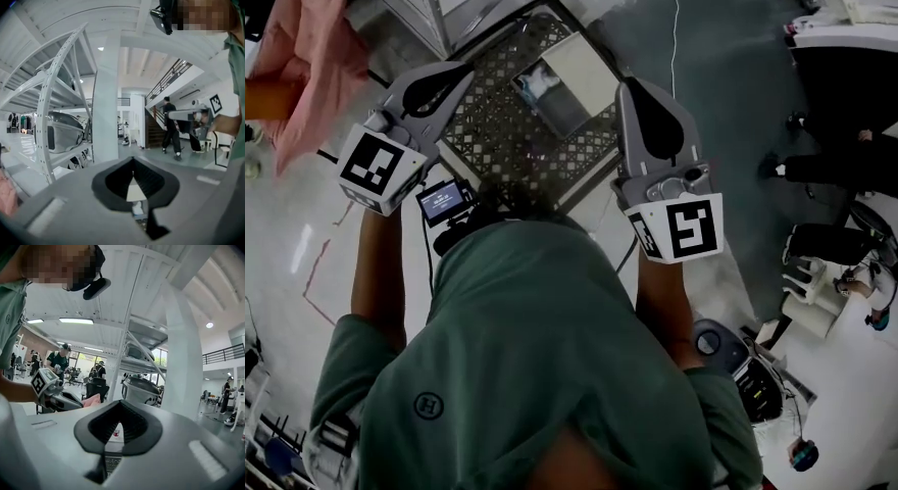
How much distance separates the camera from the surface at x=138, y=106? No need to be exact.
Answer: 3.2m
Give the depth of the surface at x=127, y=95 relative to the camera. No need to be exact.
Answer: 7.5m
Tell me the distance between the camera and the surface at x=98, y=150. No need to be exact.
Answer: 0.6m
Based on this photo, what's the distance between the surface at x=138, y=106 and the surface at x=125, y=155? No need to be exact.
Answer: 2.2m
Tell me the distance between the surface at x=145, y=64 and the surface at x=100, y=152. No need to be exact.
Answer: 7.7m
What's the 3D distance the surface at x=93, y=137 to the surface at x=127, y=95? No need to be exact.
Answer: 7.5m
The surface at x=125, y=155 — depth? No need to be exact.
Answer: 2.0m
